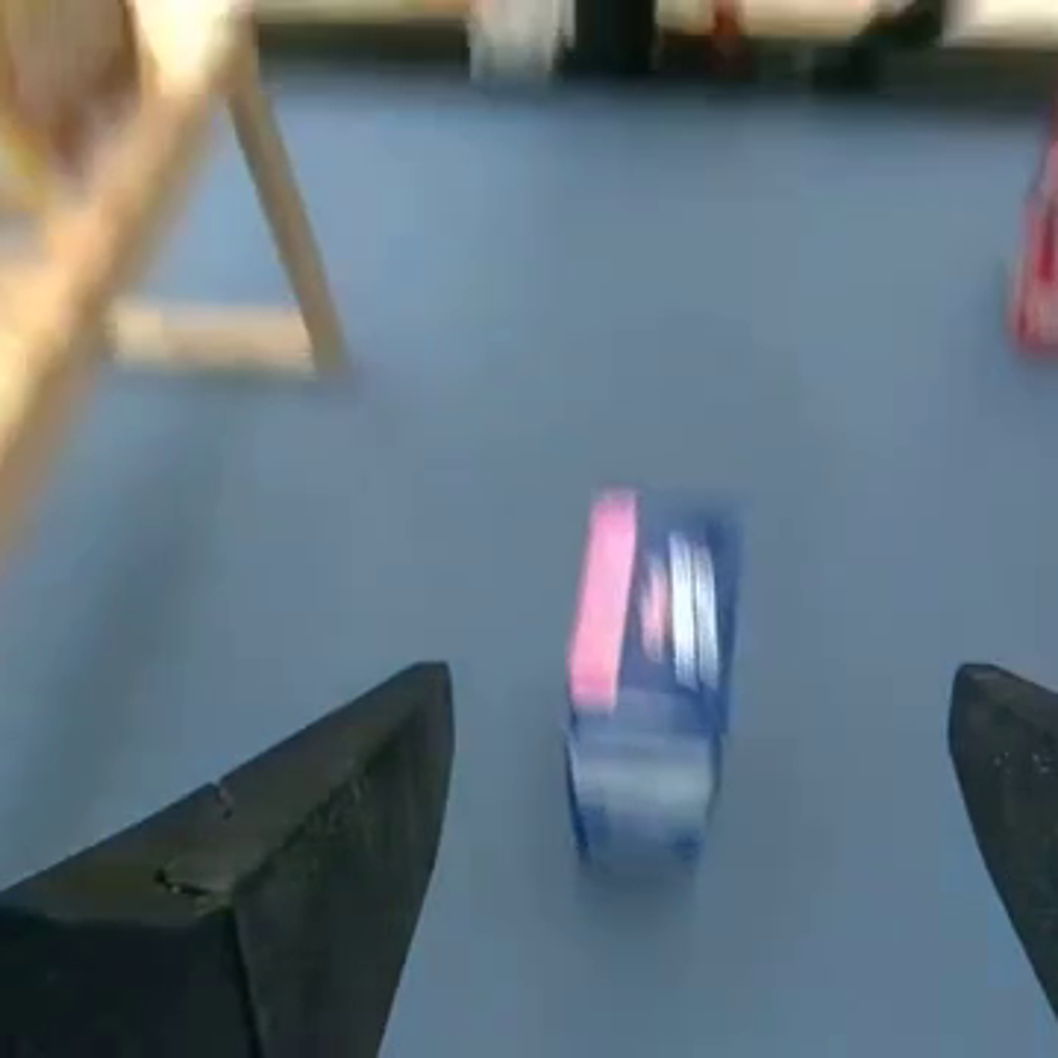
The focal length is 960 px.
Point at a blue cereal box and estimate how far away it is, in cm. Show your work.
Location: (653, 630)
Edge pixels: (568, 674), (726, 686)
Span in pixels = √((726 − 568)² + (686 − 674)²) = 158 px
Actual span ≈ 3.9 cm
Distance from the camera = focal length × actual span / span in pixels = 960 × 3.9 / 158 = 23.7 cm
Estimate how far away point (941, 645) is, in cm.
38.1
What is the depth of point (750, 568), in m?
0.401
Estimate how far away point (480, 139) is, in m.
0.562
